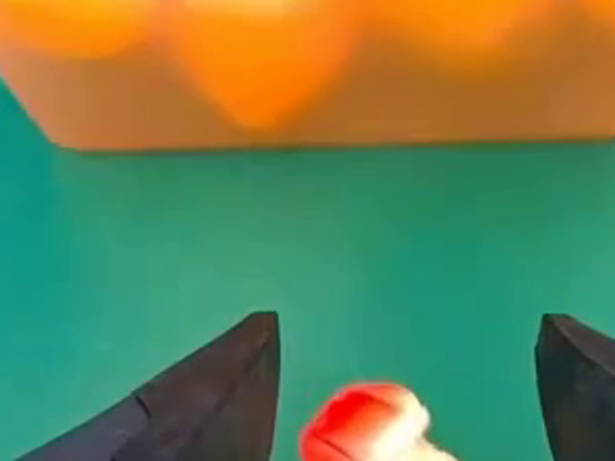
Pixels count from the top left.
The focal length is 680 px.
In camera coordinates, the spot at pixel (298, 104) has a depth of 19.4 centimeters.
The spot at pixel (387, 275) appears at a camera distance of 18.1 centimeters.
Comparing the spot at pixel (576, 343) with the spot at pixel (611, 281), the object at greater depth is the spot at pixel (611, 281).
The distance from the camera to the spot at pixel (185, 341) is 17.2 centimeters.
The distance from the camera to the spot at pixel (375, 374) is 16.5 centimeters.
The distance from the spot at pixel (185, 341) to the spot at pixel (375, 374) is 4.8 centimeters.
